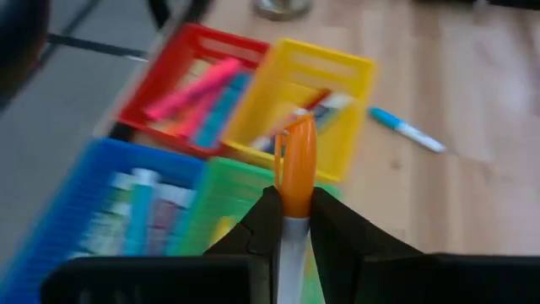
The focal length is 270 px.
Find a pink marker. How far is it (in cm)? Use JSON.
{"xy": [220, 73], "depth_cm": 31.9}
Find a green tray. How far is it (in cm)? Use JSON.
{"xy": [234, 181], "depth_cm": 25.5}
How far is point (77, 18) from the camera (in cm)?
162.2
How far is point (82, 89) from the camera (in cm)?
131.3
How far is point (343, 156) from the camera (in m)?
0.246
